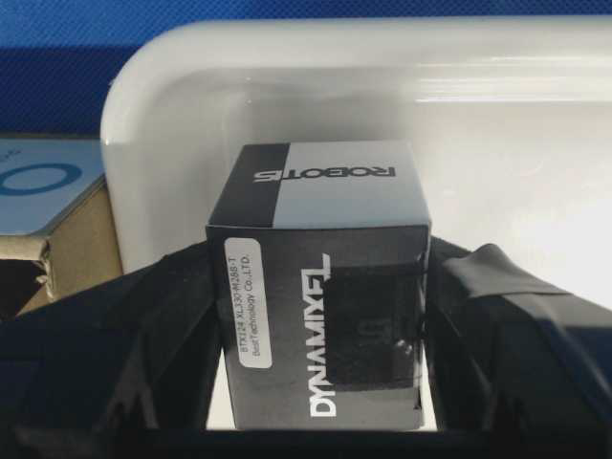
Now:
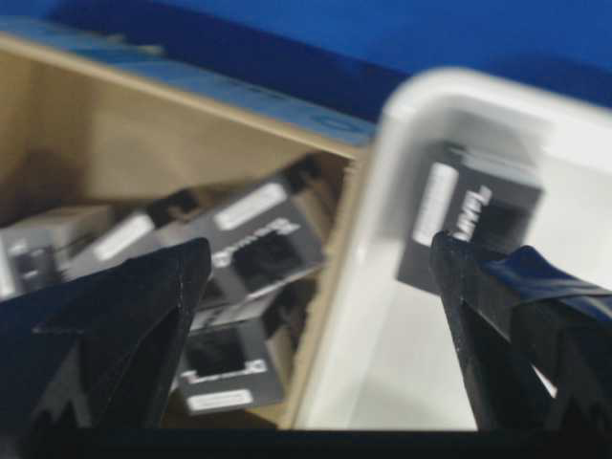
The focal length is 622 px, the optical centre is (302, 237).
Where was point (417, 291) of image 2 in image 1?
hidden
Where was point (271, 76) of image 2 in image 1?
out of view
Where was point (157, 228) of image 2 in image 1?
out of view
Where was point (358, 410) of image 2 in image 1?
out of view
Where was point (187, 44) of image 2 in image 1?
out of view
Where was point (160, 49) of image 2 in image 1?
out of view
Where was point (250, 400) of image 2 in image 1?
out of view
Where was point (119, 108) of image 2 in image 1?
out of view
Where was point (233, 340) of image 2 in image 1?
out of view
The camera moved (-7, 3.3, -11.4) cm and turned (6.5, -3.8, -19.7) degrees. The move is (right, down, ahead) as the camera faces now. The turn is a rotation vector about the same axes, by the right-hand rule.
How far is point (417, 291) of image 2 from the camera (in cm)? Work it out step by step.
In image 1: hidden, so can't triangulate
Depth by eye ≈ 32.9 cm
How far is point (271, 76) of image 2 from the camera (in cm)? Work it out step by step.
In image 1: out of view, so can't triangulate
Depth by eye ≈ 32.1 cm
